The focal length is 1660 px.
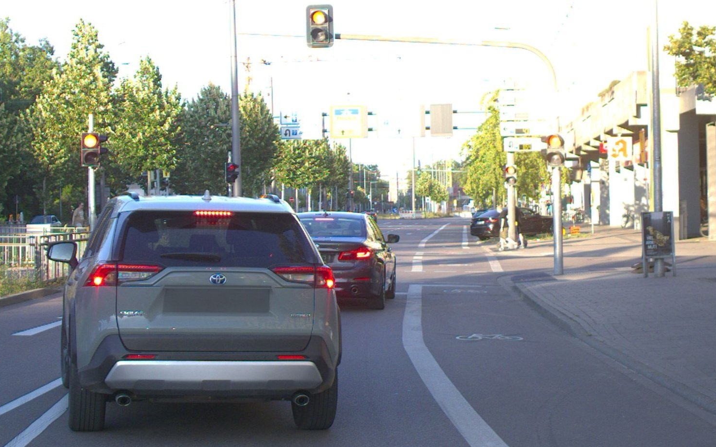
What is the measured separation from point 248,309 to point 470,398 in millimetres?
3926

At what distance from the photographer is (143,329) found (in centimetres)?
1047

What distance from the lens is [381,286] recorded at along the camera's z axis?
79.1 feet

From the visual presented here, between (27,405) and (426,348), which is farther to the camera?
(426,348)

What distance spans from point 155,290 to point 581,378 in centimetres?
639

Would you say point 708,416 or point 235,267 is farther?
point 708,416

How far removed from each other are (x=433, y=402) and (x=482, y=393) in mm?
897

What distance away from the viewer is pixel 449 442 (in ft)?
37.8

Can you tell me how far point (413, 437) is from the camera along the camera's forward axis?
11.7 meters

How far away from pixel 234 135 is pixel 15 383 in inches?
2262

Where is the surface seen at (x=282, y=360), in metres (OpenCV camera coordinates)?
(-0.48, 0.87, 10.60)

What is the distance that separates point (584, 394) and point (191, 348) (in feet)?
16.5

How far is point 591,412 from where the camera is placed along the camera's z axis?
13218 millimetres

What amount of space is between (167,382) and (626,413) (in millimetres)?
4353

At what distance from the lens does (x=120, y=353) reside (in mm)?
10424

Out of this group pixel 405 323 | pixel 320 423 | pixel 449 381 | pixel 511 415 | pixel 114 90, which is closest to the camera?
pixel 320 423

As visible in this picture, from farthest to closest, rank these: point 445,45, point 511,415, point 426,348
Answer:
point 445,45
point 426,348
point 511,415

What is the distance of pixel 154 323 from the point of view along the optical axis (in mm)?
10485

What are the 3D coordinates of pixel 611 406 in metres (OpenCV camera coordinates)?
(2.07, 1.49, 13.62)

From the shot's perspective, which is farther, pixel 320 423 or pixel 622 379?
pixel 622 379

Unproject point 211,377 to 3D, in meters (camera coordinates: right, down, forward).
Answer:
(-0.93, 0.97, 10.46)

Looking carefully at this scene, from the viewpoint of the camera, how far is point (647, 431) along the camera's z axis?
12.3 metres

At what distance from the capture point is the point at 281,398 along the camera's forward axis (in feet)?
34.8
